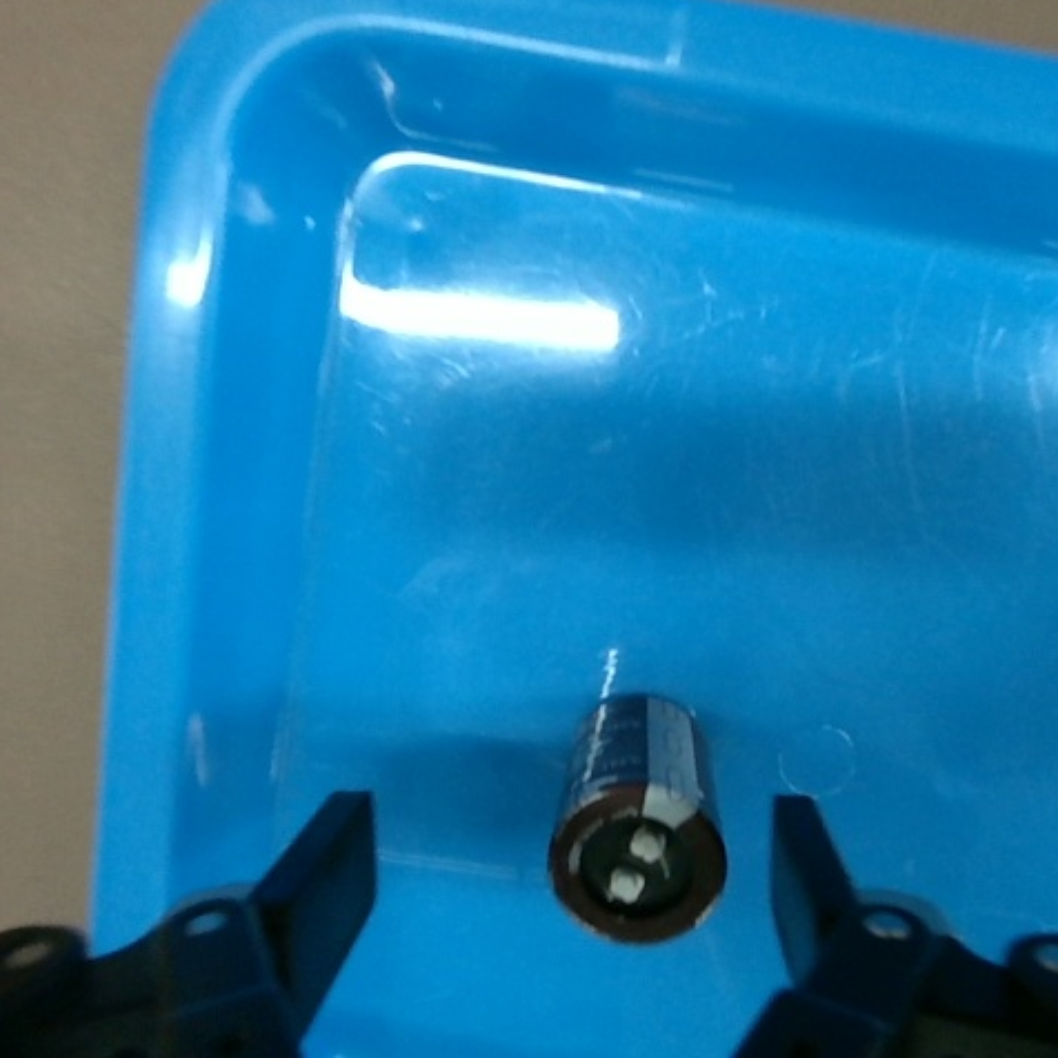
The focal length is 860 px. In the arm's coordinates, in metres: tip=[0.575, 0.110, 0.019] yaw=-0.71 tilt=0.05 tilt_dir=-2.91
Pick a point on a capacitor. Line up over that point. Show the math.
Capacitor: pixel (639, 821)
Where the gripper would land: (570, 859)
Offset right in the image ~ 0.013 m
Offset up in the image ~ 0.017 m
Image right, in the arm's axes = (cos(yaw), sin(yaw)) = (cos(-0.71), sin(-0.71)) = (0.758, -0.652)
Image up, in the arm's axes = (-sin(yaw), cos(yaw)) = (0.652, 0.758)
Move = offset right * image right + offset up * image up = 0.013 * (0.758, -0.652) + 0.017 * (0.652, 0.758) = (0.021, 0.004) m
Goal = tip + move = (0.575, 0.110) + (0.021, 0.004) = (0.596, 0.114) m
Length of the move = sqrt(0.021**2 + 0.004**2) = 0.021 m
Lined up before the move (within 0.02 m)? 0.021 >= 0.02, so no
